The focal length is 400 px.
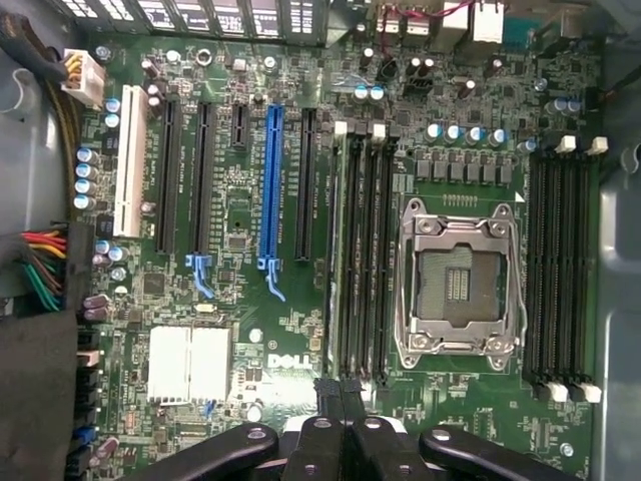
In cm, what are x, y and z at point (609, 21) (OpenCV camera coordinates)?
(17.5, -13.5, 23.5)

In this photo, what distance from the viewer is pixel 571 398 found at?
0.230m

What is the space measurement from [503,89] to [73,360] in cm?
29.8

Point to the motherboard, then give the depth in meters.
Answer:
(241, 215), 0.240 meters

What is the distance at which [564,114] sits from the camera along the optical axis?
252 mm

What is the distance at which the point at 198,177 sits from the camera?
0.232 meters

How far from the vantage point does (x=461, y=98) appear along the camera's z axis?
0.248m

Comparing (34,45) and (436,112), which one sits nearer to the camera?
(34,45)

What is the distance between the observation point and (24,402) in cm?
17.1

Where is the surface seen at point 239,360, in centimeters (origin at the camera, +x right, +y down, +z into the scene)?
(-4.8, 6.9, 23.7)

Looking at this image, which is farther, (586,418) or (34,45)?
(586,418)

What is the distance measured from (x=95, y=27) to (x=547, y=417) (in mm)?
367

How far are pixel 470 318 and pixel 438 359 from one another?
3.2cm

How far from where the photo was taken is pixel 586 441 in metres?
0.247

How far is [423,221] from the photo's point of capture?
23.9 cm

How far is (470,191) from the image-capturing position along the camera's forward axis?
0.809 ft

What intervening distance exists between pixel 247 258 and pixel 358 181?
0.082 m

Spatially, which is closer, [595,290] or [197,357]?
[197,357]
